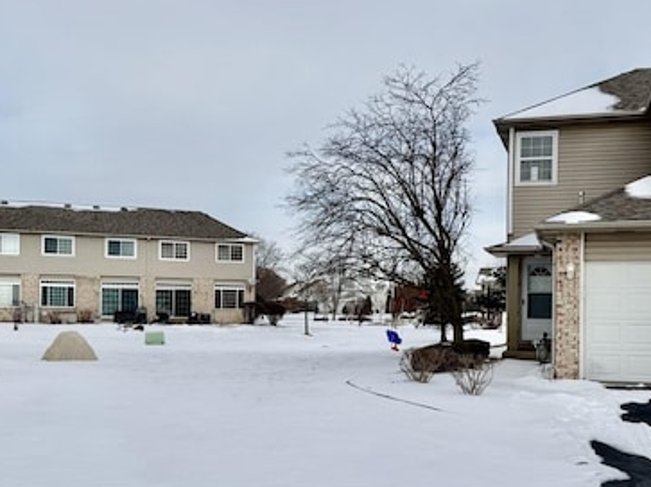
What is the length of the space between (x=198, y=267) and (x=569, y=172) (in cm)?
3136

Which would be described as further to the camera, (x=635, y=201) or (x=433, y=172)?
(x=433, y=172)

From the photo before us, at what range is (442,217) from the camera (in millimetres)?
19975

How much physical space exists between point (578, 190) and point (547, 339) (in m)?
4.21

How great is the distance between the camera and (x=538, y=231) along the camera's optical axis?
44.0ft

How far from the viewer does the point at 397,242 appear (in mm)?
19628

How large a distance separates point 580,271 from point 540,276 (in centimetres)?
523

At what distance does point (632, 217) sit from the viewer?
12494 mm

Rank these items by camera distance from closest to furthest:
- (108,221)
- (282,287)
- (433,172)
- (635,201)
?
1. (635,201)
2. (433,172)
3. (108,221)
4. (282,287)

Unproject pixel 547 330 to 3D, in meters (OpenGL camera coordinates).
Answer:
(6.36, -2.47, -17.99)

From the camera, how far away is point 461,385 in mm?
11596

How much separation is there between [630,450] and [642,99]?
1305cm

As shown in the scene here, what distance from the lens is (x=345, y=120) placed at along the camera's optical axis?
69.6ft

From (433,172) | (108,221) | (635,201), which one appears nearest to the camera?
(635,201)

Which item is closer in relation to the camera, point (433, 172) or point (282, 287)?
point (433, 172)

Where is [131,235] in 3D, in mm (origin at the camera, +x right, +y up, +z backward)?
(-12335, 373, -44079)

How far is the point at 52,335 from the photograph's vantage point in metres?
31.6

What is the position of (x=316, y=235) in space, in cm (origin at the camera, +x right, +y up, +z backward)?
(-21, 20, -1988)

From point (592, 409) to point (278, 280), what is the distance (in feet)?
199

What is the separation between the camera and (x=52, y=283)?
43.7 meters

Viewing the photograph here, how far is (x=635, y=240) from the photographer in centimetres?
1273

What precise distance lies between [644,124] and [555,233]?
6189 millimetres
